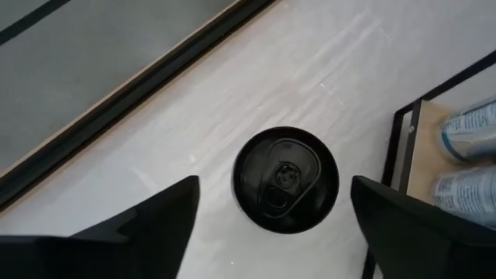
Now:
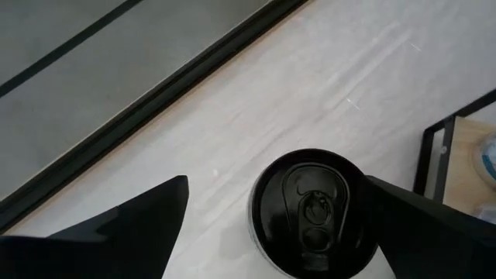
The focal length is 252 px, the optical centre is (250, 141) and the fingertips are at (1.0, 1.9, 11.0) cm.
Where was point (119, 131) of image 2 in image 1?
[107, 117]
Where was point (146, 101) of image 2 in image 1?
[135, 86]
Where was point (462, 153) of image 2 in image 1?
[425, 131]
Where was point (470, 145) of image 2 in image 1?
[432, 124]
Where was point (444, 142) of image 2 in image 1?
[412, 122]
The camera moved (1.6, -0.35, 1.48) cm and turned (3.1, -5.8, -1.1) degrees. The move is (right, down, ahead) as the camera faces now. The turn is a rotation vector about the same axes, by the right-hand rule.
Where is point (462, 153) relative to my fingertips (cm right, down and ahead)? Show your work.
Match in image 1: (425, 131)
Lens distortion: small
With the camera's turn undone = (425, 131) rotated by (-3.1, 5.8, 1.1) degrees = (466, 148)
Shift in y = 148 - 153 = -5 px, too small to triangulate
Depth by eye ≈ 21.0 cm
Right of the camera ≈ 17.9 cm
Down from the camera ≈ 0.9 cm
From the fingertips = (right, down, depth) - fingertips = (17.9, 0.9, 21.0) - (1.0, 1.9, 11.0) = (16.9, -1.0, 10.0) cm
If I closed now, would that point be between the fingertips? no
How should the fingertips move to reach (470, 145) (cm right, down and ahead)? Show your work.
Match in image 1: (432, 124)
Lens distortion: small
With the camera's turn undone = (432, 124) rotated by (-3.1, 5.8, 1.1) degrees = (474, 141)
Shift in x = 474 - 470 = 4 px, too small to triangulate
Depth by eye ≈ 21.1 cm
Right of the camera ≈ 18.7 cm
Down from the camera ≈ 0.3 cm
From the fingertips = (right, down, depth) - fingertips = (18.7, 0.3, 21.1) - (1.0, 1.9, 11.0) = (17.7, -1.6, 10.1) cm
If I closed now, would that point be between the fingertips? no
